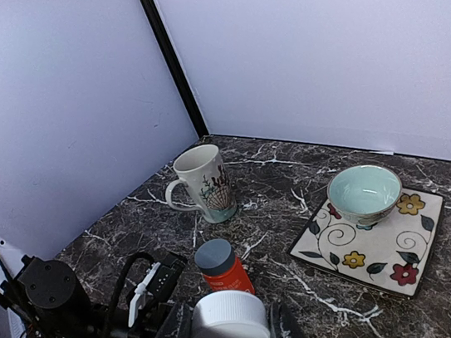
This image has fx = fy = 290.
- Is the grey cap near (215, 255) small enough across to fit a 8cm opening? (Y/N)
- Y
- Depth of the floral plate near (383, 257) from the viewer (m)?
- Roughly 0.359m from the viewpoint.
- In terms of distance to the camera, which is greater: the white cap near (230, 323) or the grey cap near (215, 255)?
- The grey cap, I'd say.
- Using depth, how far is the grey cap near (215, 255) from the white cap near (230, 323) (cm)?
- 27.6cm
